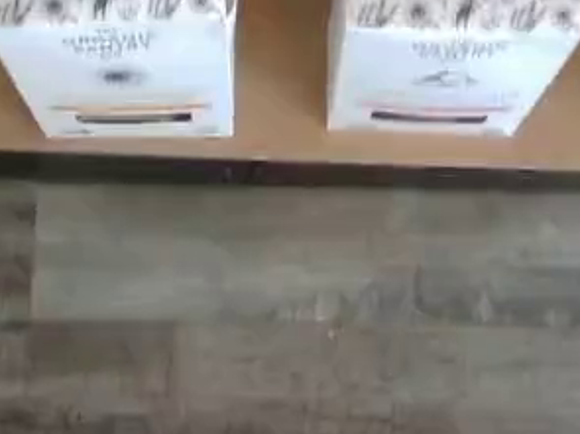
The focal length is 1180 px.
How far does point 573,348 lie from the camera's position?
2.648 ft

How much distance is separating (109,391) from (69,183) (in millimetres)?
149

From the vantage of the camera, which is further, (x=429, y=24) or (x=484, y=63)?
(x=484, y=63)

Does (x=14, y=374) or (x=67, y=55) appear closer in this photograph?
(x=67, y=55)

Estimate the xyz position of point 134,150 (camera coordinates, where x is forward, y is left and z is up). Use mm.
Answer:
(761, 99, 43)

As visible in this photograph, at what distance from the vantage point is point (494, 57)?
625 millimetres

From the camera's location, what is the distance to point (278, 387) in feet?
2.61

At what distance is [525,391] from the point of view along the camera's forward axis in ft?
2.62

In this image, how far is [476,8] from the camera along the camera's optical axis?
593 mm

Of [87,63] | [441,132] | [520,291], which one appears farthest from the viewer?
[520,291]

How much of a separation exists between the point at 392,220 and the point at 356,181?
3.8cm

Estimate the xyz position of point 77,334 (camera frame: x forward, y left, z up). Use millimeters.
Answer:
(802, 145, -80)

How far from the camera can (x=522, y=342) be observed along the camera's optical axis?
80.7cm

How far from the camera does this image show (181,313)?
807 millimetres

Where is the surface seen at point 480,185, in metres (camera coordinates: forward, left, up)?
(0.827, -0.133, 0.022)

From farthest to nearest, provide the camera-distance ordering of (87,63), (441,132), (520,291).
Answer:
1. (520,291)
2. (441,132)
3. (87,63)

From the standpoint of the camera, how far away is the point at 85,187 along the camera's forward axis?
0.83 metres

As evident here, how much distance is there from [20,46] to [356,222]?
0.30 metres

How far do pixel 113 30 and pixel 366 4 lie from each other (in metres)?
0.13

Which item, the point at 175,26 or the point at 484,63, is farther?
the point at 484,63

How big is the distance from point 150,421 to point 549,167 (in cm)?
31.1

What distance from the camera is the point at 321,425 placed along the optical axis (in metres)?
0.79

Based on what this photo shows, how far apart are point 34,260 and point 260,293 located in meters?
0.16
